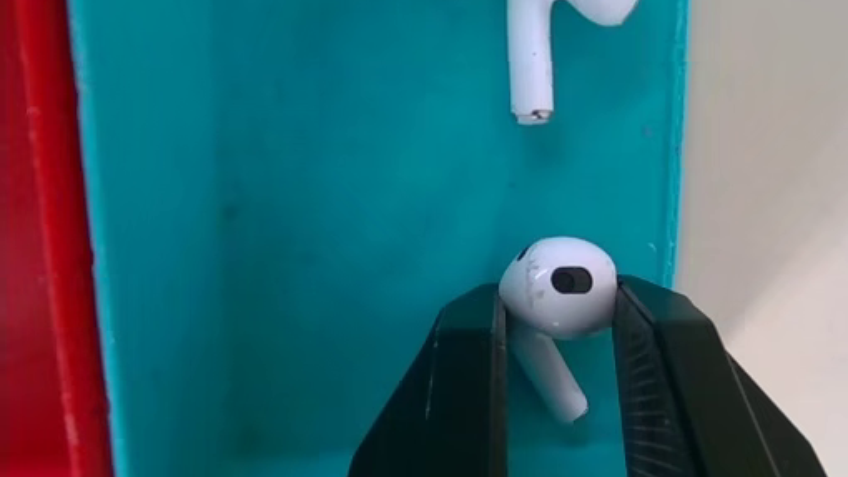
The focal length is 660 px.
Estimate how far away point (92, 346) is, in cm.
8.1
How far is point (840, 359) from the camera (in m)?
0.12
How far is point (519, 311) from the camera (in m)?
0.10
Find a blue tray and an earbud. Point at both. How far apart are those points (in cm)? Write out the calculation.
Blue tray: pixel (250, 396), depth ≈ 10.6 cm
Earbud: pixel (562, 290), depth ≈ 9.3 cm
Offset in the image plane ≈ 5.3 cm
Depth offset = 10.6 − 9.3 = 1.3 cm
Total distance = √(offset in the image plane² + depth offset²) = √(5.3² + 1.3²) = 5.5 cm
